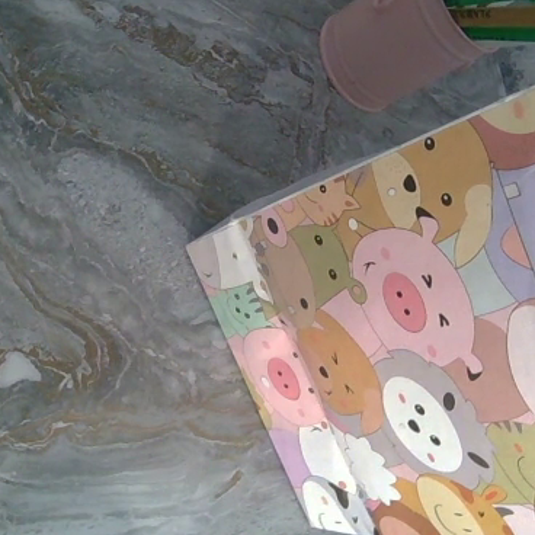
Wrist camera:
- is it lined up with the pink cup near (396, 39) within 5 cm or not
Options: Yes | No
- No
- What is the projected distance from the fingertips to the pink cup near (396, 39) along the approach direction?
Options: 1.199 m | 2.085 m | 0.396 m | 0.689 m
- 0.396 m
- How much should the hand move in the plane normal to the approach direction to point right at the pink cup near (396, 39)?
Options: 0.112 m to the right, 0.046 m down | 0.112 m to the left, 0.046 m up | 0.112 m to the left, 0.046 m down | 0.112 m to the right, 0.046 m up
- 0.112 m to the right, 0.046 m up
